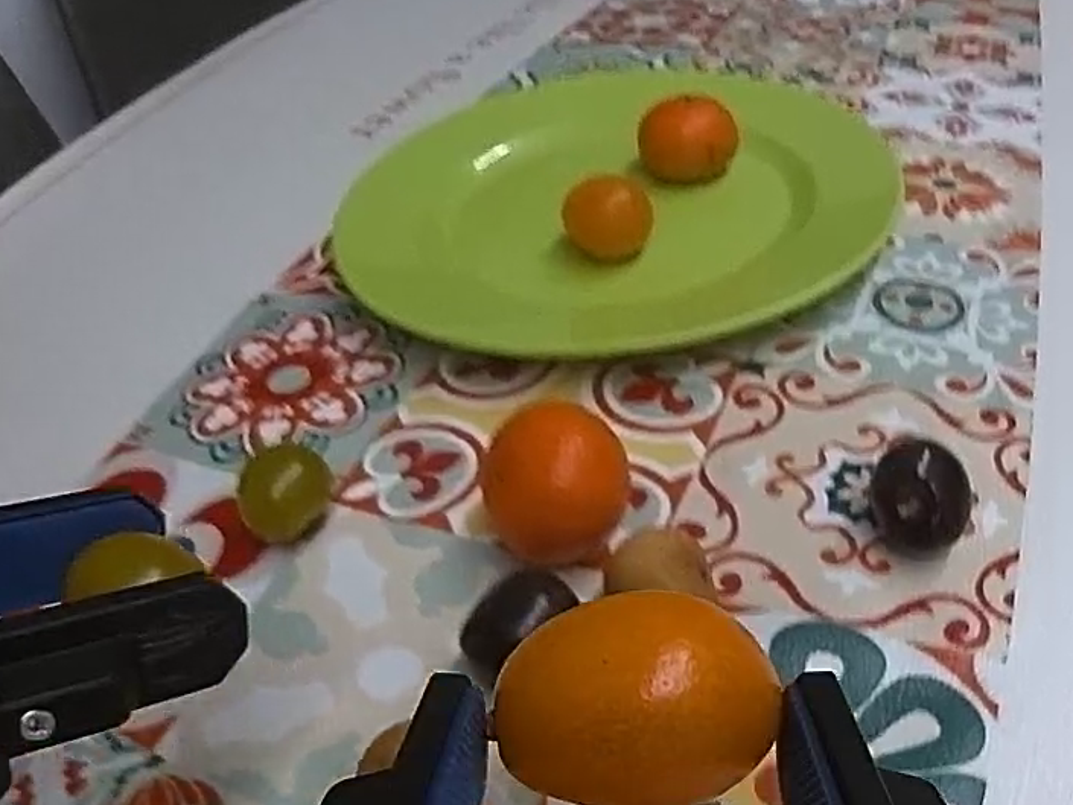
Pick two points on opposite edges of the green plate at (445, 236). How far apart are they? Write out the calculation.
Physical span ≈ 21.6 cm
Edges: (334, 252), (899, 174)
Apparent span = √((899 − 334)² + (252 − 174)²) = 570 px
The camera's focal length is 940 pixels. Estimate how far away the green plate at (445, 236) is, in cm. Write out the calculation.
Depth = focal length × physical span ÷ apparent span = 940 × 21.6 ÷ 570 = 35.6 cm
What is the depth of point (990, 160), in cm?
38.8
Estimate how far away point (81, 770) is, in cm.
20.4
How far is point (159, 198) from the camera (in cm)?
44.8
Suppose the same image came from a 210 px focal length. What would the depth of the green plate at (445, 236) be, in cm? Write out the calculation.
Depth = focal length × physical span ÷ apparent span = 210 × 21.6 ÷ 570 = 8.0 cm
